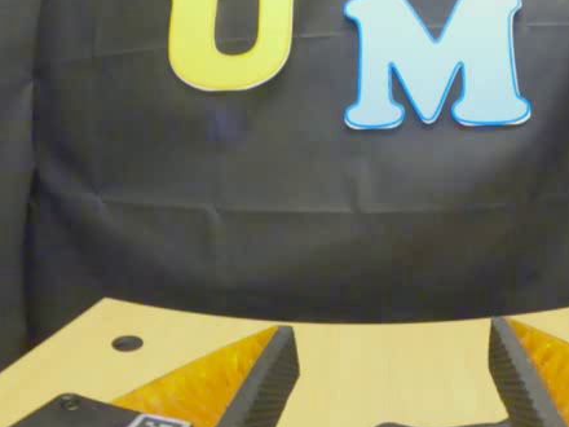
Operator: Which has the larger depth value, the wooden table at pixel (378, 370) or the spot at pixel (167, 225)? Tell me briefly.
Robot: The spot at pixel (167, 225) is the more distant one.
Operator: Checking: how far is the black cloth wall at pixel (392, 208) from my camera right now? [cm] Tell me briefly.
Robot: About 79.7 cm from the camera.
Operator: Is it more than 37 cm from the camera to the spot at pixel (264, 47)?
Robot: Yes
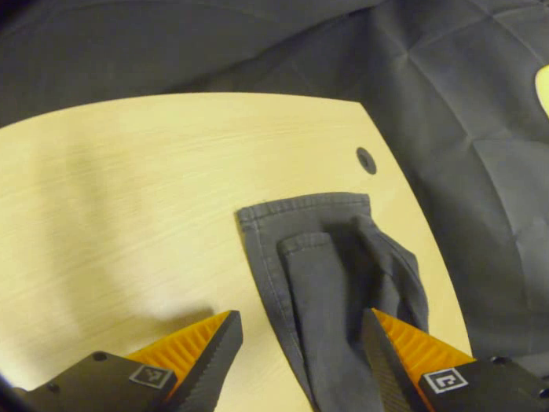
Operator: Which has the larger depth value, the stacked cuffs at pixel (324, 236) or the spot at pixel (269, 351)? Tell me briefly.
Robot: The stacked cuffs at pixel (324, 236) is the more distant one.
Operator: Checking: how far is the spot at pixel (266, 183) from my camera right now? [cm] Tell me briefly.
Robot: About 26.9 cm from the camera.
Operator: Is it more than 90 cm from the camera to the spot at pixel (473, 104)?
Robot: No
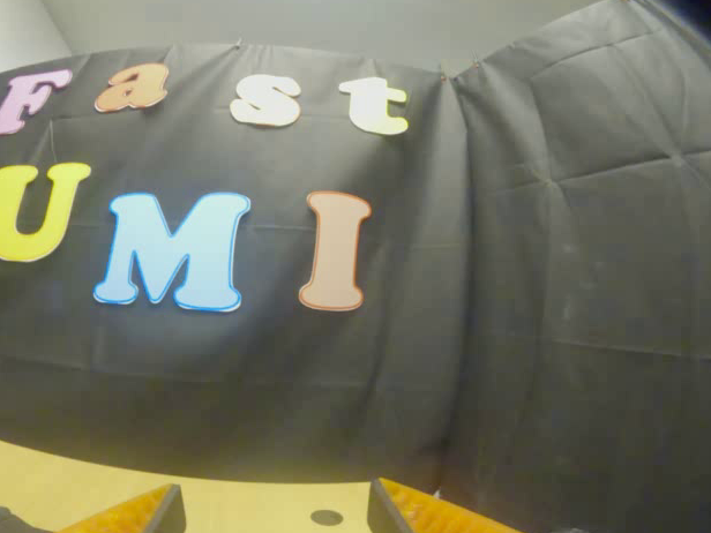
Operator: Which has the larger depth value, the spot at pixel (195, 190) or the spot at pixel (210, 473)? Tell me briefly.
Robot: The spot at pixel (195, 190) is the more distant one.
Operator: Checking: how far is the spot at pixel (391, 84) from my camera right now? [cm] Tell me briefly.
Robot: About 104.2 cm from the camera.
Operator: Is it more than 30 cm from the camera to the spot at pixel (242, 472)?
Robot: Yes
